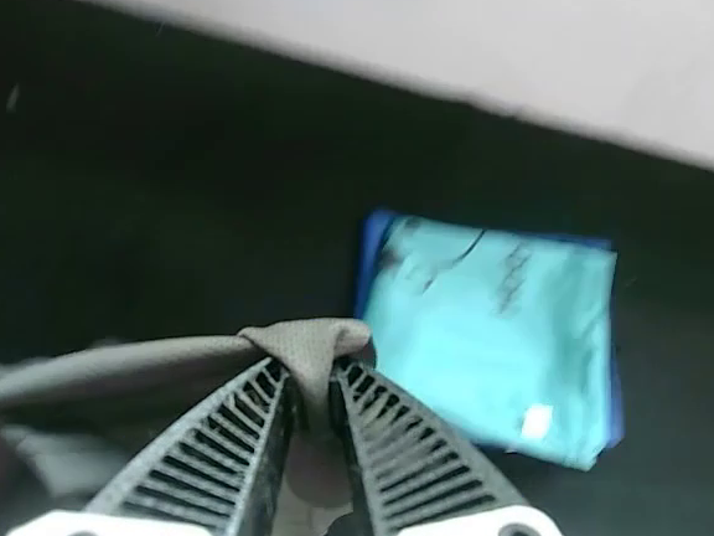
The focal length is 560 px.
As for the spot at pixel (x=434, y=485) and the spot at pixel (x=74, y=138), the farther away is the spot at pixel (x=74, y=138).
Looking at the spot at pixel (x=665, y=139) and the spot at pixel (x=397, y=524), what sits nearer the lens is the spot at pixel (x=397, y=524).
Measured from the camera, the spot at pixel (x=352, y=6) is 0.48 m away.
